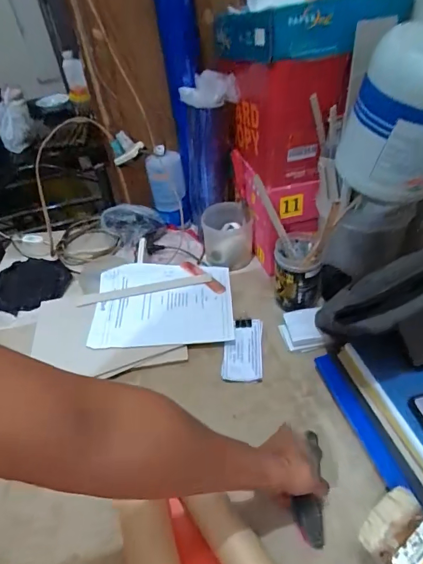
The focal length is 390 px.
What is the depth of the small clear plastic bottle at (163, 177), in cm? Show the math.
Opposite edges: (162, 153), (174, 211)
Physical size ≈ 14.6 cm
Apparent size = √((174 - 162)² + (211 - 153)²) = 59 px
Distance = focal length · physical size / apparent size = 390 · 14.6 / 59 = 96.5 cm
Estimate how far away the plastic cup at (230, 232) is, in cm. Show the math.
Opposite edges: (230, 201), (230, 271)
Physical size ≈ 15.6 cm
Apparent size = 271 - 201 = 70 px
Distance = focal length · physical size / apparent size = 390 · 15.6 / 70 = 86.9 cm
